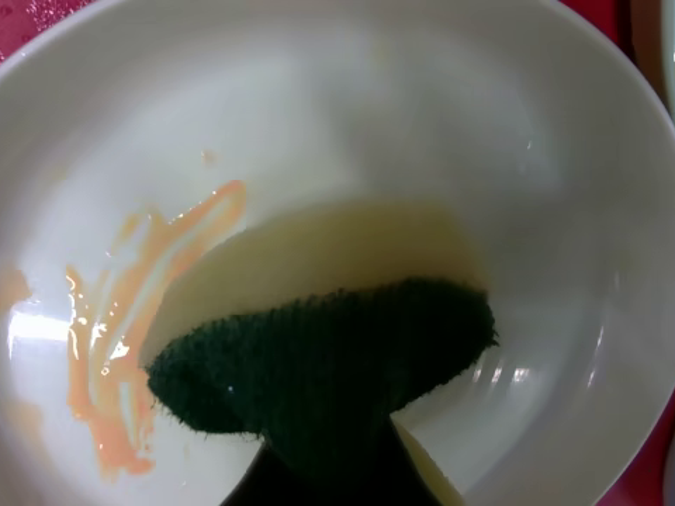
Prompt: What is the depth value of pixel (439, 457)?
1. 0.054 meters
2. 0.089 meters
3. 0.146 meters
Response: 3

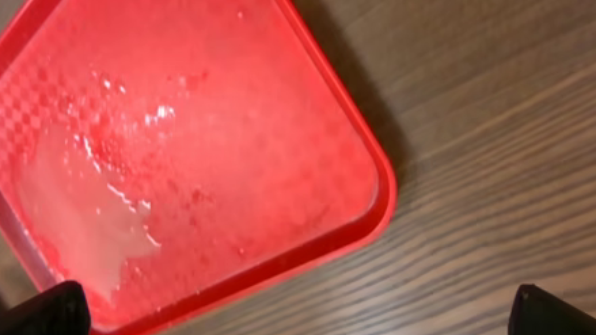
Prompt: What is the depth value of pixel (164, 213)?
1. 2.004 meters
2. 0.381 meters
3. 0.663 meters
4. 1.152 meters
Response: 2

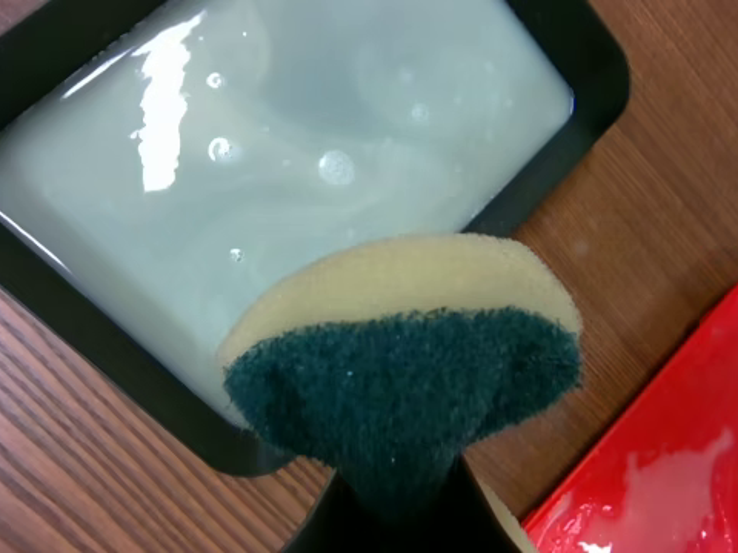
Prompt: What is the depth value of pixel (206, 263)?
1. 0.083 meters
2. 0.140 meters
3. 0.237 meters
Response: 3

